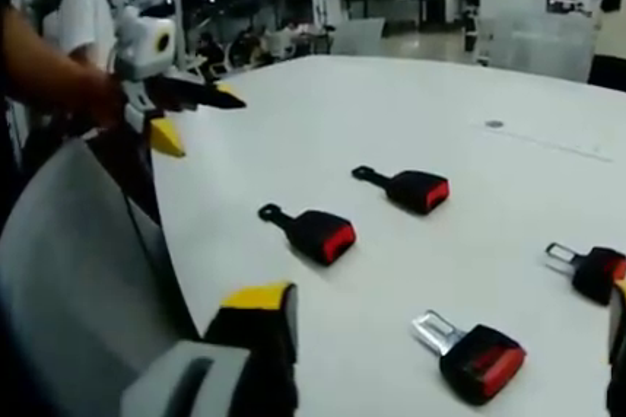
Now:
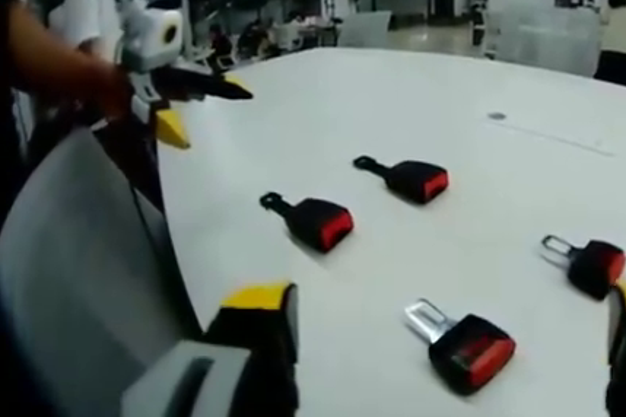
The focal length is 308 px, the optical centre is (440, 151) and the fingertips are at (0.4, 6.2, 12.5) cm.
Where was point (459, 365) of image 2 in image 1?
[471, 376]
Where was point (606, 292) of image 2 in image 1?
[610, 296]
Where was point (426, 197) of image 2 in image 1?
[428, 207]
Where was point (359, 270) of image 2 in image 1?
[363, 282]
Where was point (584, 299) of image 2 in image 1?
[589, 305]
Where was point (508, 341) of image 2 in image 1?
[519, 351]
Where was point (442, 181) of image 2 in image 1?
[443, 191]
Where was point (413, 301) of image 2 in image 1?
[421, 313]
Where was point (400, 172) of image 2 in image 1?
[401, 182]
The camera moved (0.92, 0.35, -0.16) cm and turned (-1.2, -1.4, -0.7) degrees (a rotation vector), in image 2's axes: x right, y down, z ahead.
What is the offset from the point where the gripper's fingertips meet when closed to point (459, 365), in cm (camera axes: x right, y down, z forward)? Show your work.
In image 1: (471, 376)
Lens distortion: too large to triangulate
Depth by eye ~ 16.6 cm
Right of the camera ~ 1.3 cm
Down from the camera ~ 14.0 cm
Offset = (right, down, depth) - fingertips = (1.3, 14.0, 16.6) - (0.4, 6.2, 12.5) = (0.9, 7.8, 4.1) cm
Would closing now pinch that exact spot? no
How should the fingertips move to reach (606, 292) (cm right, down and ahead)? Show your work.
In image 1: (610, 296)
Lens distortion: too large to triangulate
Depth by eye ~ 22.2 cm
Right of the camera ~ 14.6 cm
Down from the camera ~ 12.4 cm
Offset = (right, down, depth) - fingertips = (14.6, 12.4, 22.2) - (0.4, 6.2, 12.5) = (14.2, 6.2, 9.7) cm
Would closing now pinch that exact spot? no
